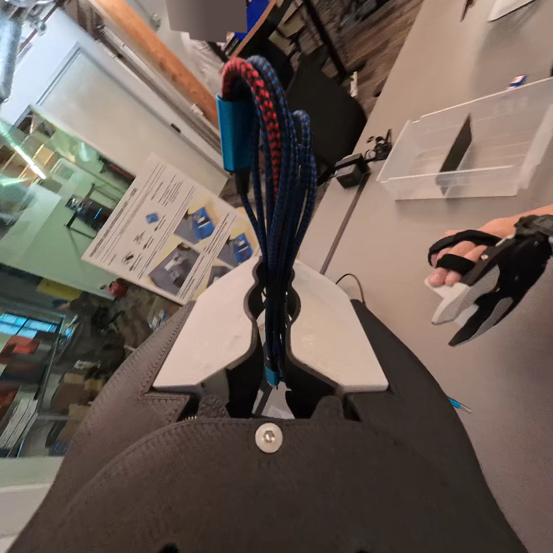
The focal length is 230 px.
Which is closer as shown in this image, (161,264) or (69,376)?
(161,264)

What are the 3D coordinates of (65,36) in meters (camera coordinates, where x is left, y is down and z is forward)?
(2.542, -2.889, 2.792)

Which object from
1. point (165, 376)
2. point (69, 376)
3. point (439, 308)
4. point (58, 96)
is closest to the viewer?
point (165, 376)

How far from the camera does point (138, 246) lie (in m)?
0.534

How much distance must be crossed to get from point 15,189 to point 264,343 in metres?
6.674

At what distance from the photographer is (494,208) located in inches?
20.19

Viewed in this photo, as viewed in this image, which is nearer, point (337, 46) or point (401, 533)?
point (401, 533)

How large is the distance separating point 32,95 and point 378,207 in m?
4.171

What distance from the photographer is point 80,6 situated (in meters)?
2.807

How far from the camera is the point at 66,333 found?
14.726 ft

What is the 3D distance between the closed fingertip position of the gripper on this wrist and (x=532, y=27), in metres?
1.157

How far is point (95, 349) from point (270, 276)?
12.013 ft

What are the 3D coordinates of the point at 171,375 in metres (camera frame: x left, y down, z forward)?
(0.030, 0.028, 0.067)

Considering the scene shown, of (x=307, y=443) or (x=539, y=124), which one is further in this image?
(x=539, y=124)

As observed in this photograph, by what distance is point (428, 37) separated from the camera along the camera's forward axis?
0.985 metres

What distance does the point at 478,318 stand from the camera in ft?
0.973

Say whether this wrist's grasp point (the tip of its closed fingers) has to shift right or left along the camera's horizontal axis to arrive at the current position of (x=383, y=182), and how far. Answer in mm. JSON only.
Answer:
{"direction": "right", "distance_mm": 296}

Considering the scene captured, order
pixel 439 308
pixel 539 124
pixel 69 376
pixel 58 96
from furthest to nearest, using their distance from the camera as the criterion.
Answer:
pixel 69 376, pixel 58 96, pixel 539 124, pixel 439 308

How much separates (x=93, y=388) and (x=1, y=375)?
1030 mm

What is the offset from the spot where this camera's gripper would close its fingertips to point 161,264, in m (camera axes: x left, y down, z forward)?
(0.275, -0.020, 0.412)

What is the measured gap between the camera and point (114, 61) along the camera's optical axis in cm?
311.7

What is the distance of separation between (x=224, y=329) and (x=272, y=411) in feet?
2.249

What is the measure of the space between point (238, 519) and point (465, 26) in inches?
57.68

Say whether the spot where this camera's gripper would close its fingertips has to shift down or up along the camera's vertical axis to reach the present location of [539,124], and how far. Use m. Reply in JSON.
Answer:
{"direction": "up", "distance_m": 0.331}

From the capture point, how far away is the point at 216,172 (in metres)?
4.237

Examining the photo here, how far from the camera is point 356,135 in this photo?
1.194 meters

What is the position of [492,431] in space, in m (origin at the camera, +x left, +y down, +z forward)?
(-0.345, 0.248, 0.371)
